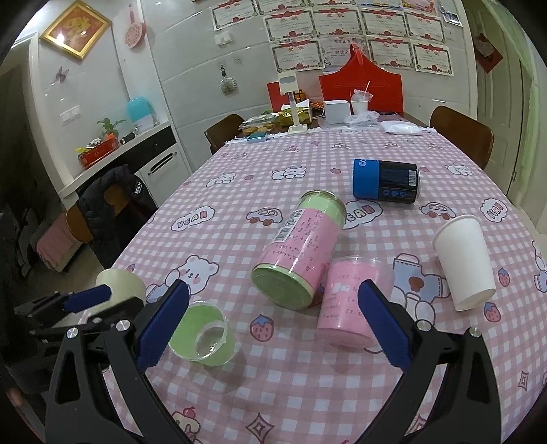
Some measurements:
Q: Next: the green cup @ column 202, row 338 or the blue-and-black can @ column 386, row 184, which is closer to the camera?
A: green cup
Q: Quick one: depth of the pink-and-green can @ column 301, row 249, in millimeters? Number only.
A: 194
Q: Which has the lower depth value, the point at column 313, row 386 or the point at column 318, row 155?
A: point at column 313, row 386
